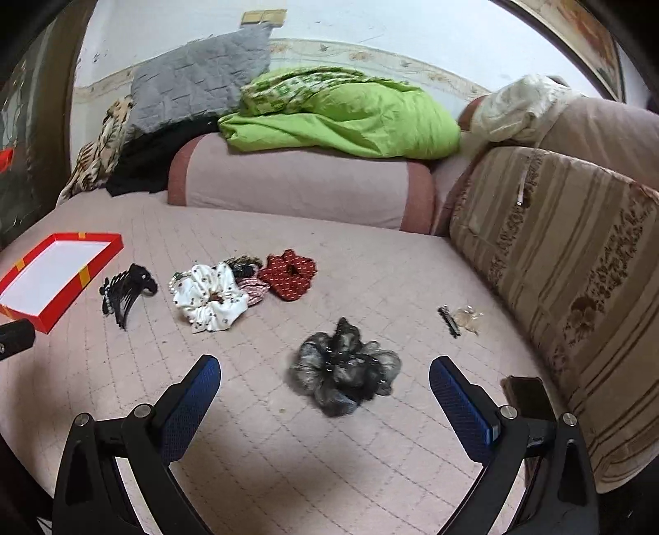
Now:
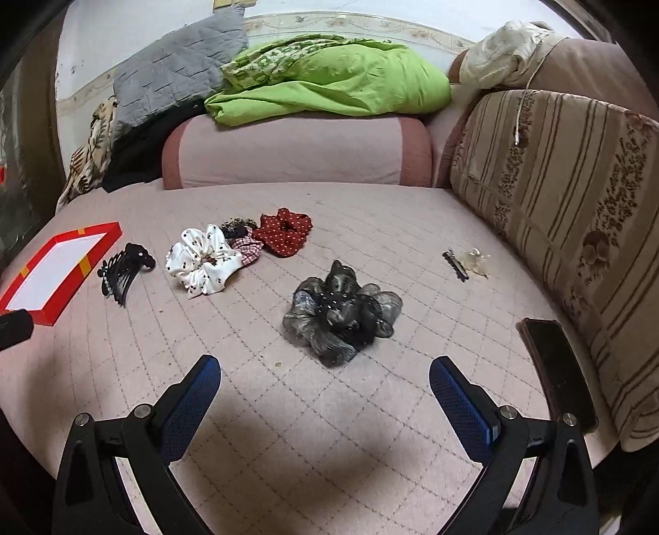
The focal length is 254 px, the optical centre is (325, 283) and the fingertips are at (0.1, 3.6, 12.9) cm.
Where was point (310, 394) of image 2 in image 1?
[312, 441]
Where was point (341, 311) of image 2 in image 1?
[347, 371]
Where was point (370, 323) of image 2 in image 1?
[373, 383]
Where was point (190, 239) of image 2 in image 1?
[200, 275]
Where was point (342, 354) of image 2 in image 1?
[343, 408]
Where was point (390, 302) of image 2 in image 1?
[390, 363]
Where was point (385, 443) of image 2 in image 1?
[377, 486]
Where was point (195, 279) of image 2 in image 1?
[201, 316]
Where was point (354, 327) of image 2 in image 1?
[358, 386]
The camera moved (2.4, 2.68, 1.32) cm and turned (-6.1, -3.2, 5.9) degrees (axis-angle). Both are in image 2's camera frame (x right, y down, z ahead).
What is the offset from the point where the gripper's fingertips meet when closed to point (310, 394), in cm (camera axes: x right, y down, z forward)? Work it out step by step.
In image 1: (312, 441)
Lens distortion: large, but it mostly cancels out here
With the camera's turn undone = (312, 441) rotated by (6.1, 3.2, -5.9) degrees = (341, 406)
Disparity in x = 341 - 310 = 31 px
Pixels from centre = 341 - 325 = 16 px
Depth = (focal length * move right - pixels from centre * move ahead) / disparity = (254 * 2.4 - 16 * 1.32) / 31 = (609.6 - 21.12) / 31 = 588.48 / 31 = 19.0 cm
Right of the camera ≈ -1.2 cm
Down from the camera ≈ 9.0 cm
From the fingertips = (right, down, depth) - fingertips = (-1.2, 9.0, 19.0) - (0.1, 3.6, 12.9) = (-1.3, 5.4, 6.1) cm
Would closing now pinch that exact spot? no
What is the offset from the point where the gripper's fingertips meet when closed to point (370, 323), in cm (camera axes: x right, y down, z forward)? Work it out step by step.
In image 1: (373, 383)
Lens distortion: too large to triangulate
Estimated depth ≈ 19.2 cm
Right of the camera = (x - centre x) * depth / focal length = (370 - 325) * 19.2 / 254 = 3.4 cm
Down from the camera = (y - centre y) * depth / focal length = (323 - 283) * 19.2 / 254 = 3.0 cm
From the fingertips = (right, down, depth) - fingertips = (3.4, 3.0, 19.2) - (0.1, 3.6, 12.9) = (3.3, -0.6, 6.3) cm
Would closing now pinch that exact spot? no
